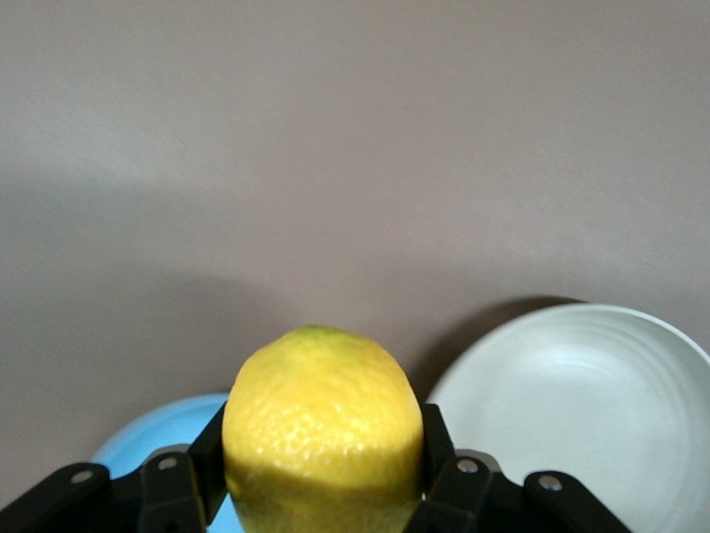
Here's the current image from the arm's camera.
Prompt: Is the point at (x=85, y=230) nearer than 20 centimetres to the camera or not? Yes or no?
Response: No

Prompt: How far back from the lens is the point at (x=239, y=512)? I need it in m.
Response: Roughly 0.120 metres

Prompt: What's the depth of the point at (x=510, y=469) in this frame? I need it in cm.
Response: Roughly 26.8 centimetres

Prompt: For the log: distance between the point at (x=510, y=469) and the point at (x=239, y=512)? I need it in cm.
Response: Roughly 20.4 centimetres

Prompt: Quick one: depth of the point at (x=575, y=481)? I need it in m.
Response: Roughly 0.104 metres

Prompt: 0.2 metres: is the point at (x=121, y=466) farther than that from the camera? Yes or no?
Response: Yes

